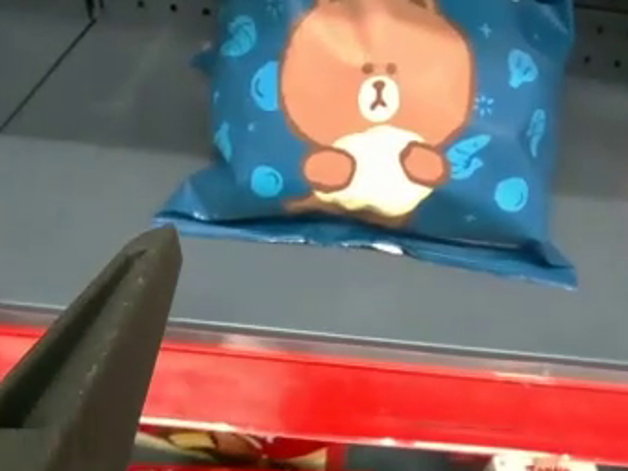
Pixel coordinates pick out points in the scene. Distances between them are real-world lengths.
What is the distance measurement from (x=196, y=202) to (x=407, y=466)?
47.7cm

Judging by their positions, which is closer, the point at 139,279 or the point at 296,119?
the point at 139,279

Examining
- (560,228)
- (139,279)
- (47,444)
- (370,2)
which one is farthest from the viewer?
(560,228)

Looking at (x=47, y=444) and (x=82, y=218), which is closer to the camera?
(x=47, y=444)

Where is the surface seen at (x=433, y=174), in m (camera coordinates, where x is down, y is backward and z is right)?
(-0.028, -0.279, 0.056)

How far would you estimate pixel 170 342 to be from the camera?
0.883 ft

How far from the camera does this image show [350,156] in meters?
0.274

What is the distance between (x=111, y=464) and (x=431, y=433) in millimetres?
213

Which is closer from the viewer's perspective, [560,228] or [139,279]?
[139,279]

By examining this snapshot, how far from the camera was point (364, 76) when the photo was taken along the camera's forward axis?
263 millimetres

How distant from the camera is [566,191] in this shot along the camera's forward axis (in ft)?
1.213

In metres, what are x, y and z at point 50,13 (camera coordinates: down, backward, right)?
(-0.166, -0.482, -0.196)

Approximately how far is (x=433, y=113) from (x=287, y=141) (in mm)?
66

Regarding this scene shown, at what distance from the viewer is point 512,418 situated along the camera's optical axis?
0.273 metres

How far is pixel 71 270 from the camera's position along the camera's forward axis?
0.290 metres

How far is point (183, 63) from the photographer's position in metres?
0.442

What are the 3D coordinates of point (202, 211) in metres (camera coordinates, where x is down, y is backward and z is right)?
(-0.011, -0.306, -0.054)

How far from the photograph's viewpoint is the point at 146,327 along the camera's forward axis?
0.354 ft

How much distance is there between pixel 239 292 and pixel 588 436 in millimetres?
180

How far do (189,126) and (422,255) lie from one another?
0.169 meters

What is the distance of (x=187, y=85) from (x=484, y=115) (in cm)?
22.1

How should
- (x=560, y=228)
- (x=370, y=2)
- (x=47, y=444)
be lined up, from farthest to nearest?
(x=560, y=228) → (x=370, y=2) → (x=47, y=444)

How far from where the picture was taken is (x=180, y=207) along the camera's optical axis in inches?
12.28
